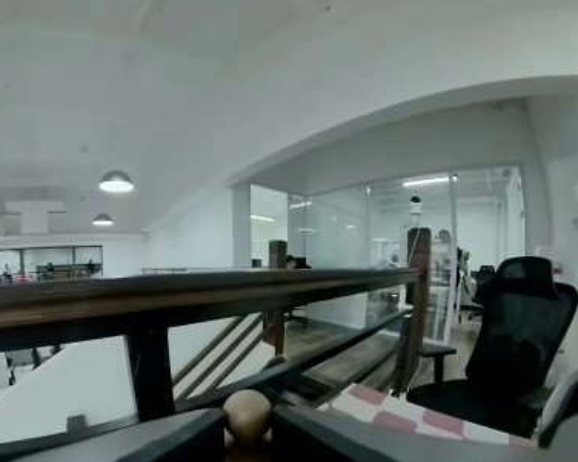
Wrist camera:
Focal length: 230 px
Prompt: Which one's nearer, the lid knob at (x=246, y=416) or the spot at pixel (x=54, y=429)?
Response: It looks like the lid knob at (x=246, y=416) is nearer.

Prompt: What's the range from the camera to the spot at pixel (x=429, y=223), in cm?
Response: It's roughly 339.1 cm from the lens.

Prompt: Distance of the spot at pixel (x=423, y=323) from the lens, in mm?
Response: The camera is 1470 mm from the spot at pixel (x=423, y=323).

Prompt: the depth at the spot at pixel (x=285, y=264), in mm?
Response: The camera is 2496 mm from the spot at pixel (x=285, y=264).

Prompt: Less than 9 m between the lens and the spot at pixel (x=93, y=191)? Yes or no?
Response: yes

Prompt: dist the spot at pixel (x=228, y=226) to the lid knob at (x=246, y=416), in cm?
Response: ~331.4 cm

